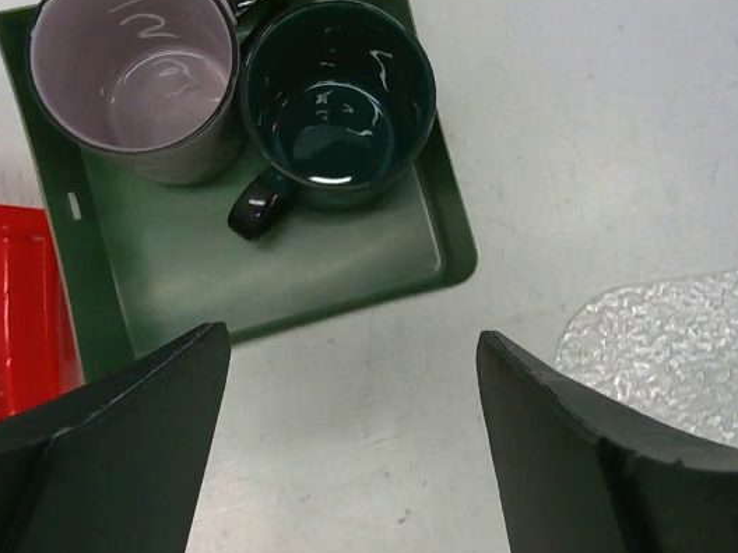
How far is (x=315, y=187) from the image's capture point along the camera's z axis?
247 mm

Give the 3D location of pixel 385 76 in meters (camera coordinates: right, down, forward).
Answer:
(0.008, -0.106, 0.290)

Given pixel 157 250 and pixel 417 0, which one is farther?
pixel 417 0

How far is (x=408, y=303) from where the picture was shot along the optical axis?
331 mm

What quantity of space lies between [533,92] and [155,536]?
1.064ft

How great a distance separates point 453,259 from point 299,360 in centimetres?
10.8

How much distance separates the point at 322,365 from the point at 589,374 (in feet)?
0.54

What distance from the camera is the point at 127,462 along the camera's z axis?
0.09 m

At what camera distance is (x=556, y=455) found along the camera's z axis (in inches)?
3.41

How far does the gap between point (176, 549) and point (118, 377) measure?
0.134 ft

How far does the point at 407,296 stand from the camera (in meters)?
0.33

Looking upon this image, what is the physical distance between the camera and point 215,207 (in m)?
0.32

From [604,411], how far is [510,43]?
30.9 cm

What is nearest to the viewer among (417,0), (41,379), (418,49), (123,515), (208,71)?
(123,515)

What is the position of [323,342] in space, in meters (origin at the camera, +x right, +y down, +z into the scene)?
(-0.027, 0.039, 0.326)

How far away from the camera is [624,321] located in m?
0.34

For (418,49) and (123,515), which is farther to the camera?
(418,49)

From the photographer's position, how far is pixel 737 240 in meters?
0.35

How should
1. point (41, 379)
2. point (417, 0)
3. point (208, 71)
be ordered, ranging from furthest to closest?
point (417, 0)
point (208, 71)
point (41, 379)

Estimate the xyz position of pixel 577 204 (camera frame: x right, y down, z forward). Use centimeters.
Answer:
(13.1, -4.5, 34.3)

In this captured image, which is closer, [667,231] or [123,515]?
[123,515]

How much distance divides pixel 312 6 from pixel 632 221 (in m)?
0.23

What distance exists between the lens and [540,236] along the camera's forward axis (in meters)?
0.34
